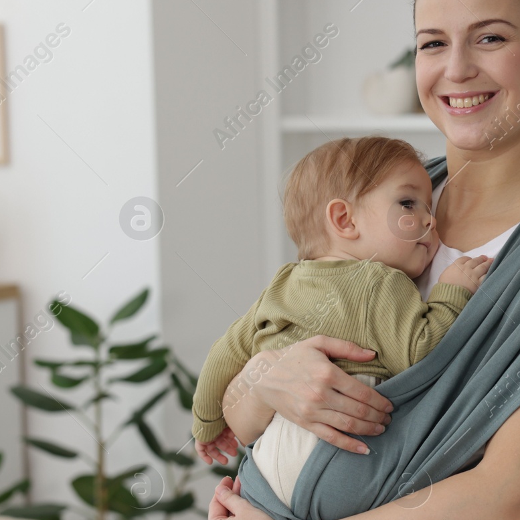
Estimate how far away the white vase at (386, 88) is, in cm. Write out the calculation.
Edges: (362, 92), (416, 92)
True span ≈ 14.8 cm
Span in the image = 416 − 362 = 54 px
Focal length ≈ 1230 px
Distance from the camera = focal length × true span ÷ span in the image = 1230 × 14.8 ÷ 54 = 337.1 cm
